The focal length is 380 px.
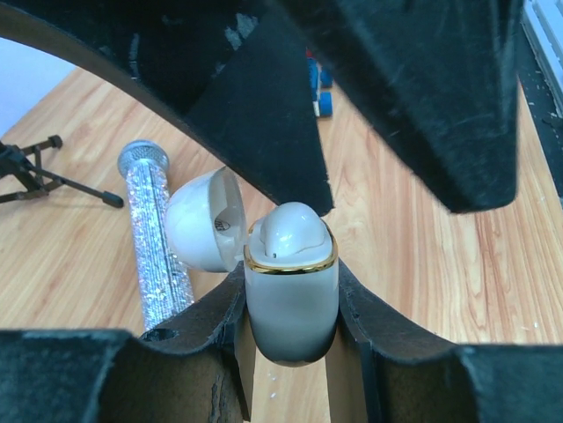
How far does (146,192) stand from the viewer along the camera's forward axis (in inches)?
14.17

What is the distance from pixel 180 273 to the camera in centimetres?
30.4

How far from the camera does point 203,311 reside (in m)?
0.09

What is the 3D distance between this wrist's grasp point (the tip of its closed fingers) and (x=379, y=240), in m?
0.19

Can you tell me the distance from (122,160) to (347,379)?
1.212 feet

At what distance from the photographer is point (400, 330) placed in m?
0.08

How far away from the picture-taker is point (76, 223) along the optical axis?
0.41m

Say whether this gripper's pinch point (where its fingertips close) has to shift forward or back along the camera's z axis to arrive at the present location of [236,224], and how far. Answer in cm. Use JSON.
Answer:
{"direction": "back", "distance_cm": 3.6}

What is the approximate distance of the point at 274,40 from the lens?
4.33 inches

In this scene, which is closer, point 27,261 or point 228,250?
point 228,250

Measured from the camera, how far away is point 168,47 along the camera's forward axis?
97 mm

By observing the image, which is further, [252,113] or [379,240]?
[379,240]

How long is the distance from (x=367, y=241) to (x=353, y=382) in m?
0.25

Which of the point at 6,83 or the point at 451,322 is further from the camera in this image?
the point at 6,83

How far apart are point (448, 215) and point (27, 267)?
0.40 metres

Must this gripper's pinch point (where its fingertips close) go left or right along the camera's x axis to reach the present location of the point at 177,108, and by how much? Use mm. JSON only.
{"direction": "left", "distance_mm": 31}

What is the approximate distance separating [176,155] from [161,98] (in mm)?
379

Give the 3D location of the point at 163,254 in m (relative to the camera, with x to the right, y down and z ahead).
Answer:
(-0.095, 0.034, 0.310)

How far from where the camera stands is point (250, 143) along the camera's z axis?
0.344ft

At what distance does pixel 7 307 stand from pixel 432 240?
1.260 ft

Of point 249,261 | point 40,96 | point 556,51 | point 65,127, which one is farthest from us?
point 40,96

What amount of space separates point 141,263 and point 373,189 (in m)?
0.22

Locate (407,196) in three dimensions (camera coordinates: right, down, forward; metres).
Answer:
(0.116, -0.013, 0.345)

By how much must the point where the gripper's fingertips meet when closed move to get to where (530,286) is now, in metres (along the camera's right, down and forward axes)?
(0.176, 0.036, 0.116)

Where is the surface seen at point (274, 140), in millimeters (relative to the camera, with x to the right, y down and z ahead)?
(-2, -20, 108)

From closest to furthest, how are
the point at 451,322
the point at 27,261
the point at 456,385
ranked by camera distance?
the point at 456,385, the point at 451,322, the point at 27,261

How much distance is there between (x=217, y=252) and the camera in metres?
0.10
